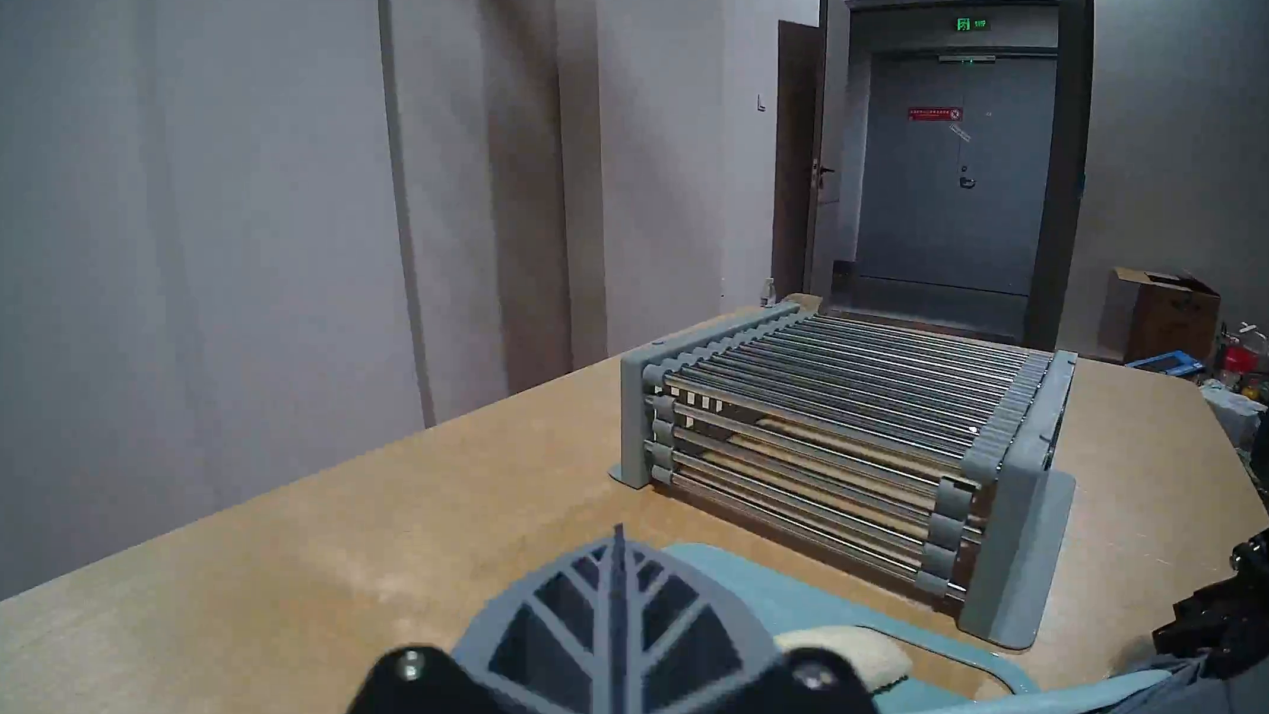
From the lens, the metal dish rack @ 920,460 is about 0.250 meters away.
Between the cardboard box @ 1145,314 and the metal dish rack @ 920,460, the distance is 3.303 meters.
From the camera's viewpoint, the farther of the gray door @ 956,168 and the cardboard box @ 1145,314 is the gray door.
